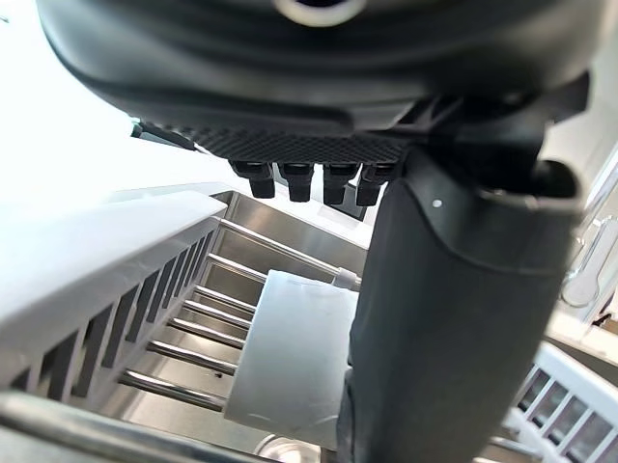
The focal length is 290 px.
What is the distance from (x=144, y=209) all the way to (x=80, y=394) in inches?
2.80

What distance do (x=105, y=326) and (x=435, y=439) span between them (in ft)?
0.316

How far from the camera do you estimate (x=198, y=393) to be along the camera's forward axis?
0.422ft

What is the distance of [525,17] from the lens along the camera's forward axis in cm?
3.6

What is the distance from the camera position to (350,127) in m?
0.056

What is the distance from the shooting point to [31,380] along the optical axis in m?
0.062

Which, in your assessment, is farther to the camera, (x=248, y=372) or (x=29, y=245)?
(x=248, y=372)

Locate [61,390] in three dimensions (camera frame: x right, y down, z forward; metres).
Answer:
(-0.068, 0.037, 0.073)

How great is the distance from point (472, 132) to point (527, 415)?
310 mm

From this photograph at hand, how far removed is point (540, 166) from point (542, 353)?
12.48 inches

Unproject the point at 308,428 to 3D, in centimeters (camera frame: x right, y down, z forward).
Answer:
(-0.6, 6.6, 10.5)

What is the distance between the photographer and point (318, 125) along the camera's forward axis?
0.055 meters

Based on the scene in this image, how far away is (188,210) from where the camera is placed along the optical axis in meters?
0.151

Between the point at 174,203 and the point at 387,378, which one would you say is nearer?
the point at 387,378

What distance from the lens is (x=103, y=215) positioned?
10.4cm

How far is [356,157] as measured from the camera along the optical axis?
3.18 inches

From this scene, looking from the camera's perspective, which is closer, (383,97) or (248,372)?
(383,97)

